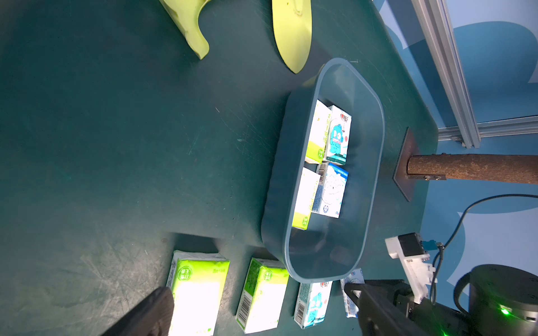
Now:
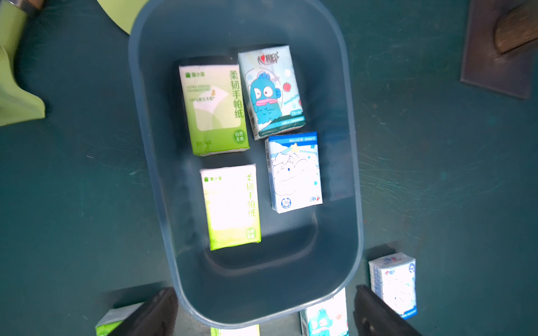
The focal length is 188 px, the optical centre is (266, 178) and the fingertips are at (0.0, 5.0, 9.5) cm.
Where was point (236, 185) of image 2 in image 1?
[311, 185]
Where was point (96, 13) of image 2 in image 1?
[264, 20]
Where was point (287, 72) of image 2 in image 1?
[347, 130]
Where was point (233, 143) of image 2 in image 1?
[317, 156]
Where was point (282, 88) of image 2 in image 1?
[344, 138]
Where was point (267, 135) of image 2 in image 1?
[329, 161]
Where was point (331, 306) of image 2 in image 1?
[324, 292]
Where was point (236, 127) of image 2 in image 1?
[321, 147]
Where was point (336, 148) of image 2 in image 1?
[354, 187]
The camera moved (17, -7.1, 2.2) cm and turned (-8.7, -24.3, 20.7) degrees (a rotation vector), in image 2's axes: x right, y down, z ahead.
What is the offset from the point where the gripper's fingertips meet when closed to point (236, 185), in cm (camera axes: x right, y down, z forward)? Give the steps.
Same point in image 1: (311, 185)
Lens distortion: small
Corrected for the turn = (311, 185) rotated by (8.7, 24.3, -20.7) degrees = (405, 118)
Parallax in x = 405 - 236 = 169 px
Pixels from centre = 405 - 266 = 139 px
Depth = (focal length * move right - pixels from centre * move ahead) / parallax = (188 * 17 - 139 * 2.2) / 169 = (3196 - 305.8) / 169 = 2890.2 / 169 = 17.1 cm
Right of the camera = (x - centre x) * depth / focal length = (236 - 266) * 17.1 / 188 = -2.7 cm
Down from the camera = (y - centre y) * depth / focal length = (185 - 178) * 17.1 / 188 = 0.6 cm
From the fingertips = (right, down, depth) - fingertips = (-2.7, 0.6, 17.1) - (0.0, 5.0, 9.5) = (-2.7, -4.4, 7.6) cm
Between the fingers? no
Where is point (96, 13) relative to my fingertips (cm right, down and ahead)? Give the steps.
Same point in image 1: (264, 20)
Lens distortion: small
Corrected for the turn = (264, 20) rotated by (8.7, 24.3, -20.7) degrees = (278, -42)
Parallax in x = 278 - 96 = 182 px
Pixels from centre = 278 - 266 = 12 px
Depth = (focal length * move right - pixels from centre * move ahead) / parallax = (188 * 17 - 12 * 2.2) / 182 = (3196 - 26.4) / 182 = 3169.6 / 182 = 17.4 cm
Right of the camera ~ -15.6 cm
Down from the camera ~ -14.3 cm
From the fingertips = (right, down, depth) - fingertips = (-15.6, -14.3, 17.4) - (0.0, 5.0, 9.5) = (-15.6, -19.3, 7.9) cm
Between the fingers? no
